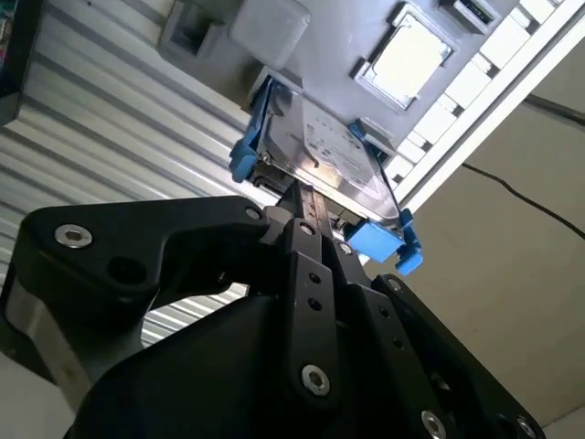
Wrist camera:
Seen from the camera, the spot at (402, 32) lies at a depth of 268 mm.
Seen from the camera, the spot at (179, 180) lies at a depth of 353 mm.
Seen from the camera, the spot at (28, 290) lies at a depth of 67 mm.
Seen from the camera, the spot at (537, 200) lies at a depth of 1308 mm.
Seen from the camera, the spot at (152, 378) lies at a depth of 56 mm.
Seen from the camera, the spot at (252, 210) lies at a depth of 110 mm.
